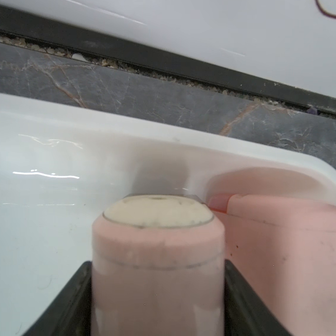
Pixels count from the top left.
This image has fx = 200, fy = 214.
### does the white box at pixel [216, 147] fall within 2 inches of gripper tips
Yes or no?
no

### does the pink sharpener at pixel [157, 242] fall within 2 inches of gripper tips
Yes or no?
yes

